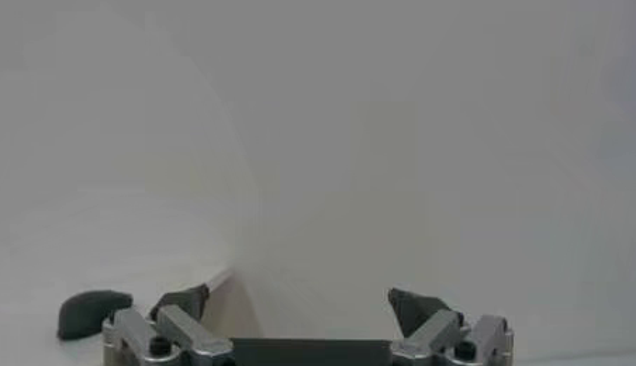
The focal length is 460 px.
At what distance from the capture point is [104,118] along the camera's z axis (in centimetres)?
70.3

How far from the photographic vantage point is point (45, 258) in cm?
75.3

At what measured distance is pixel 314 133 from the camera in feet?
2.180

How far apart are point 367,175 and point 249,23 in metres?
0.273

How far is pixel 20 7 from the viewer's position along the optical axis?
27.05 inches

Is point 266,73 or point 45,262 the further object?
point 45,262

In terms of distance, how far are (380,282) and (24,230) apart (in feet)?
1.960

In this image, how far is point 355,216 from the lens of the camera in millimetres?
672

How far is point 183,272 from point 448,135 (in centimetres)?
43.4

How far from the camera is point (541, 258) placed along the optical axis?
645 millimetres

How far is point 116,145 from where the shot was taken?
0.707 metres

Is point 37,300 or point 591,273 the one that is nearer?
point 591,273

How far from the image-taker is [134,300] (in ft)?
1.976

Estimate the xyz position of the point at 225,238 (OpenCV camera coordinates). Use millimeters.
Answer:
(-143, 85, 704)

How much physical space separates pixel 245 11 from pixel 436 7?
0.857 feet

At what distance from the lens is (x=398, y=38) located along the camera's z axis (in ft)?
2.072

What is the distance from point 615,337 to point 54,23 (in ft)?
3.033

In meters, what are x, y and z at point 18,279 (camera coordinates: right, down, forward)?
(-0.522, 0.168, 0.764)

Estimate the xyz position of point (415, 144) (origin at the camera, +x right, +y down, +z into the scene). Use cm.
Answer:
(13.2, -5.3, 64.7)

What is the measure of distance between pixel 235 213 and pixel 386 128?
0.834 feet

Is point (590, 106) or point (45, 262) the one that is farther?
point (45, 262)
